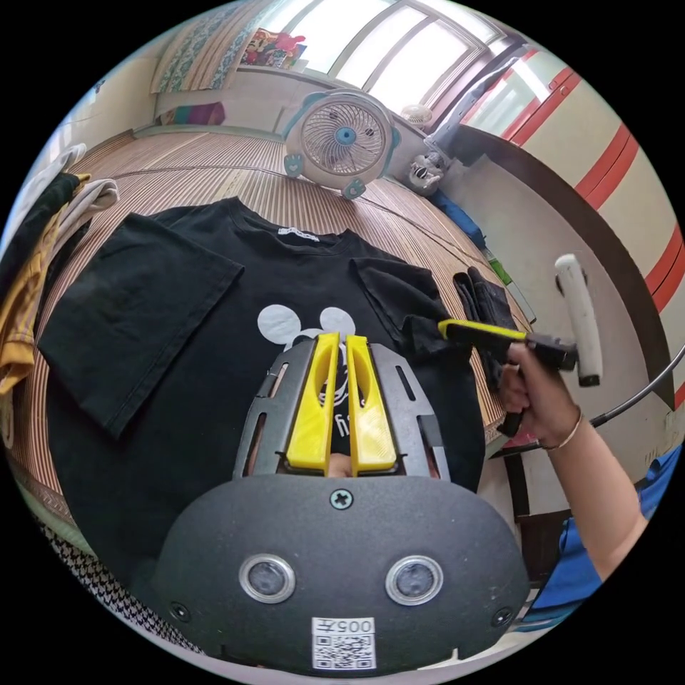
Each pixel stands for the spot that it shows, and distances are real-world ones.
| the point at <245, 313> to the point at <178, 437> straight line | 0.14 meters |
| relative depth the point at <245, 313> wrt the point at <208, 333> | 0.03 meters |
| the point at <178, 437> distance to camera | 0.12 meters |
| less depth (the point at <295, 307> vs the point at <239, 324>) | the point at <239, 324> |
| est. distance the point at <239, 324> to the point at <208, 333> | 0.03 meters |
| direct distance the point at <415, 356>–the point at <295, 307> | 0.17 meters |
